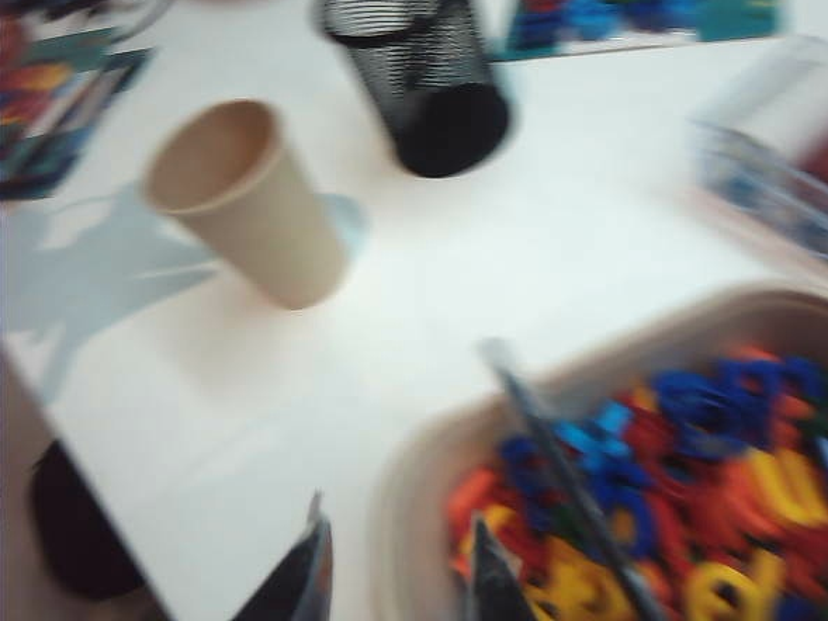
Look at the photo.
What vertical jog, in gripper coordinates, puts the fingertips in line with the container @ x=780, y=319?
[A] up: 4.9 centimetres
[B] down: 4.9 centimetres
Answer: B
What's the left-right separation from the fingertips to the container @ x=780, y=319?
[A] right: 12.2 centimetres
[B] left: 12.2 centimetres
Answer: A
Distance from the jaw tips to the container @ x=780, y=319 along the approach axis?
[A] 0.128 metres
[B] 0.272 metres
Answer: A
